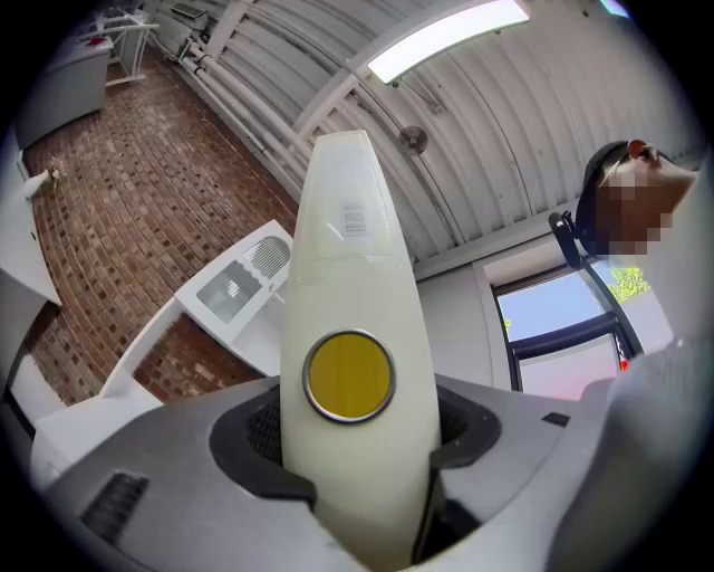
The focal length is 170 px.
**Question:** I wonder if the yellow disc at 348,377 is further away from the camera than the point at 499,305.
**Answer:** no

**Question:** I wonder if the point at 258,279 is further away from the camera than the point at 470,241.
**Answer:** no

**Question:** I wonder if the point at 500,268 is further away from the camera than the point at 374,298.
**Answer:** yes

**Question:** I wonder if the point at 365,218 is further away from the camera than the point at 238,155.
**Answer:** no

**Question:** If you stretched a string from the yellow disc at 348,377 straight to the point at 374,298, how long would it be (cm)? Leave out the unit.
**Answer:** 4.4

